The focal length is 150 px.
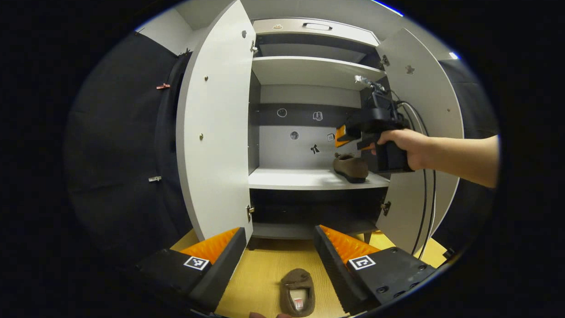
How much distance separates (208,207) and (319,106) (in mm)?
631

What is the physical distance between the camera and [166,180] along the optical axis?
2.404 feet

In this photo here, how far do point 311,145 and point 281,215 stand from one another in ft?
1.212

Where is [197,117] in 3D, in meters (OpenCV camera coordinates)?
(-0.110, -0.061, 0.159)

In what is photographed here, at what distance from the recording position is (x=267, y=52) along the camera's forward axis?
0.507 metres

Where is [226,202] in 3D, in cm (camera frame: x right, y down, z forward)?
(-10.8, 9.6, 26.0)

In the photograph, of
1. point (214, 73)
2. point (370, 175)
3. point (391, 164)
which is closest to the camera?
point (214, 73)

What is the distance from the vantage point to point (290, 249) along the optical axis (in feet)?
1.530

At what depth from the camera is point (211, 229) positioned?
0.189 meters

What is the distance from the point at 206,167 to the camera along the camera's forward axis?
0.193 metres

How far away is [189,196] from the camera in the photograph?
15.1cm

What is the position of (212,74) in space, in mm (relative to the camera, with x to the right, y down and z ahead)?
(-108, -150, 173)

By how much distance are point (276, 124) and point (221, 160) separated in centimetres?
44.4

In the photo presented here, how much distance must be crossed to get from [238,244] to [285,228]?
1.231 ft

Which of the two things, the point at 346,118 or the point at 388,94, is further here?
the point at 346,118

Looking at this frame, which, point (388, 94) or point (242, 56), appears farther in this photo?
point (388, 94)

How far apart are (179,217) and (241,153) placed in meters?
0.913

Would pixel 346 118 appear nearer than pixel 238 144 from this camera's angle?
No

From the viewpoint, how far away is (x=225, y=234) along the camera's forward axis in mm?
120

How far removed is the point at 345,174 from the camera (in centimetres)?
43.9

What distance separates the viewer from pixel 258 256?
41.4 cm

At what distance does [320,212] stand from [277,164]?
30.9 cm

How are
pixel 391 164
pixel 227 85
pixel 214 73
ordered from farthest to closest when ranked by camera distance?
pixel 227 85 → pixel 391 164 → pixel 214 73
